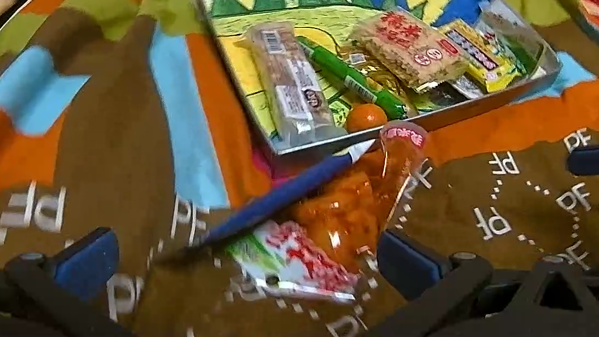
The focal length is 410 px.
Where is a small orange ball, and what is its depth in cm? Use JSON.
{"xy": [366, 118], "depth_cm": 30.4}
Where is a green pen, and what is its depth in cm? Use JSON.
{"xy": [355, 80], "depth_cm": 33.4}
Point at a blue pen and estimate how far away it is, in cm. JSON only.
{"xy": [279, 200], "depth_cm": 22.7}
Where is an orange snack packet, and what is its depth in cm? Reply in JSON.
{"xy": [341, 219], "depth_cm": 23.2}
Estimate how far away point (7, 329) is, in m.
0.057
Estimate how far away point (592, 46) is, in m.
0.380
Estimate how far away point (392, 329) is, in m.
0.066
